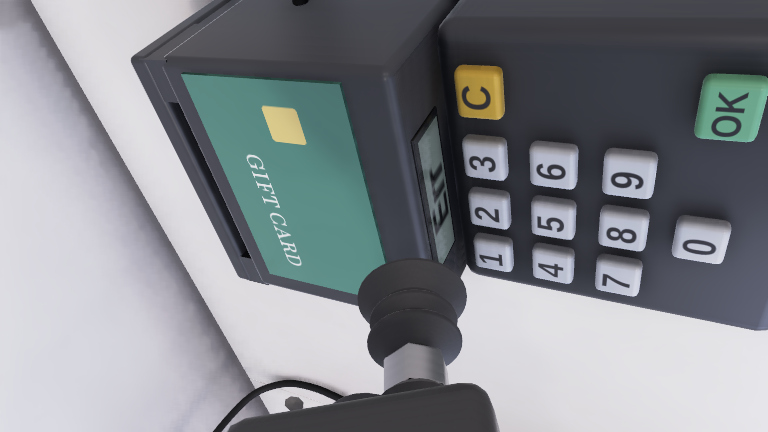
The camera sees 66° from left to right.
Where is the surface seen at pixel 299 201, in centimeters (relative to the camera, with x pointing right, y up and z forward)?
(-2.7, 0.5, 18.8)

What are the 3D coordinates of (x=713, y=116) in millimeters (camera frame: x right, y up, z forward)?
(76, 23, 135)

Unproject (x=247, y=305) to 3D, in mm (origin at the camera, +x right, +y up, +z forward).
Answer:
(-91, -60, 392)

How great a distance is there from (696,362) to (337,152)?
0.185 metres

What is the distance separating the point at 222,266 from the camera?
370 mm

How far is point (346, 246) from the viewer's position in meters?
0.194

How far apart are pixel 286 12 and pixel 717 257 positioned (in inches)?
5.70

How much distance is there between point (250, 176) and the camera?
19.0cm

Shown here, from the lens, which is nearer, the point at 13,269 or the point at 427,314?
the point at 427,314

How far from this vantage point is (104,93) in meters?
0.301

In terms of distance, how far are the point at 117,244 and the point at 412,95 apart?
10.70 inches

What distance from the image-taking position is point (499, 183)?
0.599 feet

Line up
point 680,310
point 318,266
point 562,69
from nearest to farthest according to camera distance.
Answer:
1. point 562,69
2. point 680,310
3. point 318,266

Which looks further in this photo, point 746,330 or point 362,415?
point 746,330

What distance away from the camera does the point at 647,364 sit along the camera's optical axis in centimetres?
26.2

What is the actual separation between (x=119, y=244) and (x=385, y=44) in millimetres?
273

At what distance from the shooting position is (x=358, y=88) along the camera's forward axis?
0.148 meters

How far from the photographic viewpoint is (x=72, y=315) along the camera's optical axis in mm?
340

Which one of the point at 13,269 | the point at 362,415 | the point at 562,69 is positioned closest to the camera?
the point at 362,415

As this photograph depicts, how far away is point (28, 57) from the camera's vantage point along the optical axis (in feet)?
0.968

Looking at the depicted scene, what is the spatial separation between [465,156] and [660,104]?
0.054 m

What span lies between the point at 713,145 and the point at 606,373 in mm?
164
